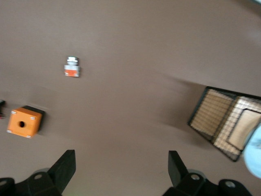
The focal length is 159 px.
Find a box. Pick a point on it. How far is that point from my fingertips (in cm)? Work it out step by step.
Where the fingertips would meet: at (121, 159), depth ≈ 16.4 cm
Box: at (24, 121), depth ≈ 48.9 cm
Forward = object depth - fingertip depth = 48.9 - 16.4 = 32.5 cm
Right of the fingertips ≈ -32.4 cm
Down from the fingertips ≈ 0.7 cm
Distance = sqrt(forward^2 + right^2 + down^2) = sqrt(32.5^2 + (-32.4)^2 + 0.7^2) = 45.9 cm
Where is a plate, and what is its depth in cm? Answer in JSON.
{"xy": [255, 154], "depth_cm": 45.0}
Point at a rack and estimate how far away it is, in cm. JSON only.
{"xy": [224, 123], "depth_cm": 42.8}
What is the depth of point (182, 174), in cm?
11.4
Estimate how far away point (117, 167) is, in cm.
60.9
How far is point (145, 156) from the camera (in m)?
0.607
